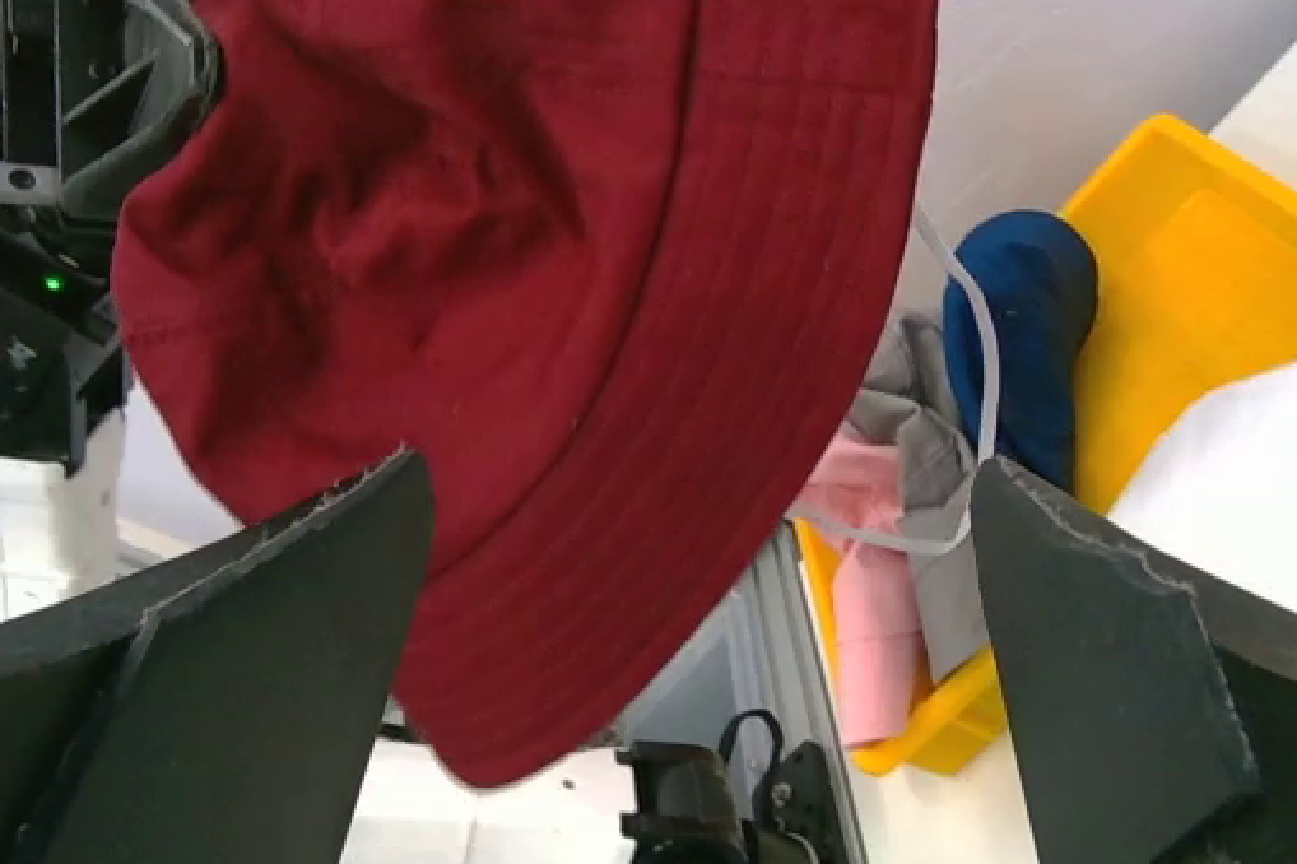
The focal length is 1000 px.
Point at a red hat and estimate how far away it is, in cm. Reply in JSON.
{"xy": [541, 200], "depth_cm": 23.0}
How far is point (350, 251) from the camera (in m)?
0.24
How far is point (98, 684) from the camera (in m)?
0.07
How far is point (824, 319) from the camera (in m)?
0.23
